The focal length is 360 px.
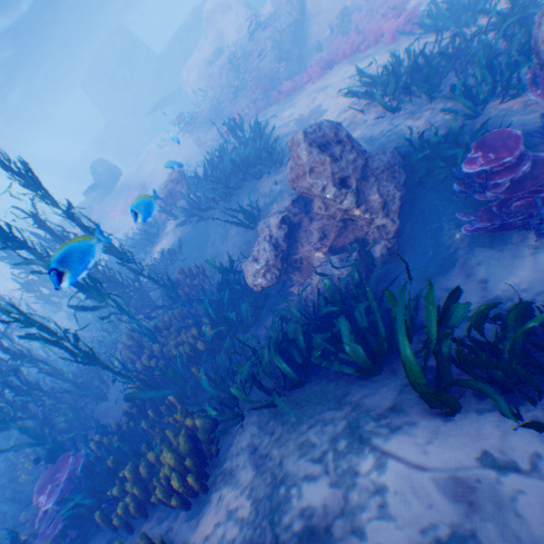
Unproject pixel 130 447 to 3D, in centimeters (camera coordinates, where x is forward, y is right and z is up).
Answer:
(640, -261, -320)

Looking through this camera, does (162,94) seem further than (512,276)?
Yes

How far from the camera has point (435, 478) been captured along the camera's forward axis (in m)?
3.30

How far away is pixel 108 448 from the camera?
6.91 metres

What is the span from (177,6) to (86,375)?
8416cm

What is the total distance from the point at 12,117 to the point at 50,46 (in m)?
10.5

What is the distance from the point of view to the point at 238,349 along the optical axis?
25.2ft

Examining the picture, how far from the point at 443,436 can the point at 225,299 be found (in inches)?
224

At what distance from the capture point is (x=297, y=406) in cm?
503

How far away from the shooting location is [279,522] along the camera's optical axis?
365 centimetres

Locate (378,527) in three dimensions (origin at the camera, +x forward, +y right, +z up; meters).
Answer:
(3.09, 0.85, -2.09)

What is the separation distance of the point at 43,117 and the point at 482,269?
185 ft

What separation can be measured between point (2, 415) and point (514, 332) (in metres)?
8.96

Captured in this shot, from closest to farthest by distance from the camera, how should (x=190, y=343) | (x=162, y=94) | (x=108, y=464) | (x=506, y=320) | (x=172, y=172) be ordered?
(x=506, y=320), (x=108, y=464), (x=190, y=343), (x=172, y=172), (x=162, y=94)

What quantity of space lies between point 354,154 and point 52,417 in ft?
29.0

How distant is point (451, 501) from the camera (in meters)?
3.12

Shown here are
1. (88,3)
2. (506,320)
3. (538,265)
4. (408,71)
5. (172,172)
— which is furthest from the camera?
(88,3)

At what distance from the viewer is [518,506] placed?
3002 millimetres

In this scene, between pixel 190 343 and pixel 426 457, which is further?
pixel 190 343

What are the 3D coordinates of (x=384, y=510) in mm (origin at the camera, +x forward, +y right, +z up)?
(3173, 919, -1993)

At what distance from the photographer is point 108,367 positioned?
657 centimetres

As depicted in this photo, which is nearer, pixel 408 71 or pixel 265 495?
pixel 265 495

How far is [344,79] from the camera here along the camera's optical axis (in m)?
11.8
